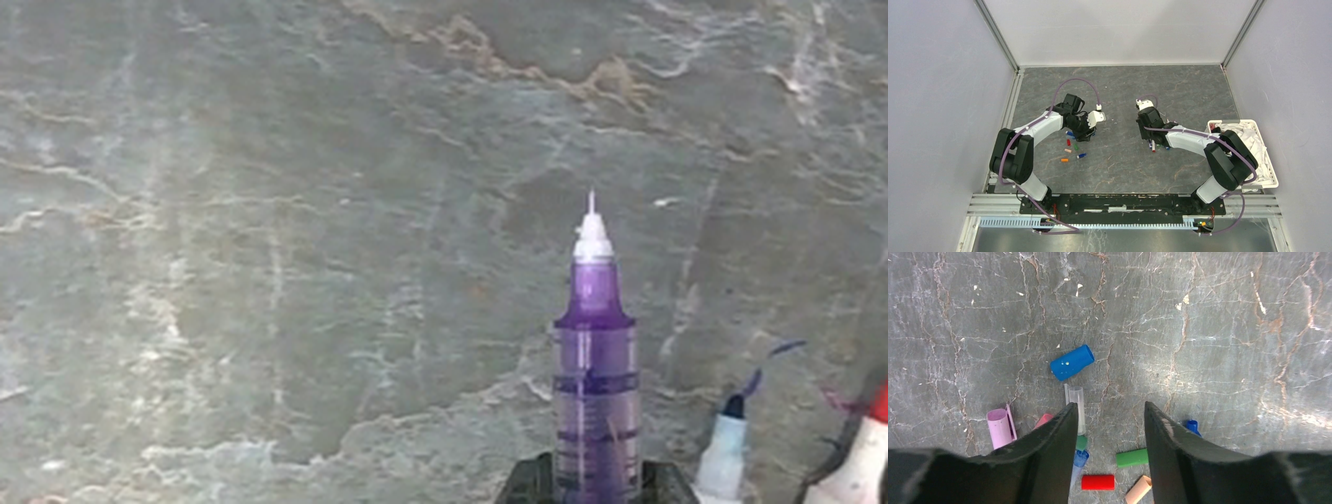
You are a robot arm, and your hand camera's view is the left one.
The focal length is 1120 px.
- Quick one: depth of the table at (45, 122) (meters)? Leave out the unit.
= 0.179
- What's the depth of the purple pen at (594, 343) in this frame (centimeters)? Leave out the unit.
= 11.6
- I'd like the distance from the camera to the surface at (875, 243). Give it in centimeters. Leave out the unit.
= 16.6
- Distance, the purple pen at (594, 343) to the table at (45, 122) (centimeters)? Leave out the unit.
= 10.1
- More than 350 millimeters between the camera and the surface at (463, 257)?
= no
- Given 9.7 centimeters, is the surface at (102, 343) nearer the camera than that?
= no
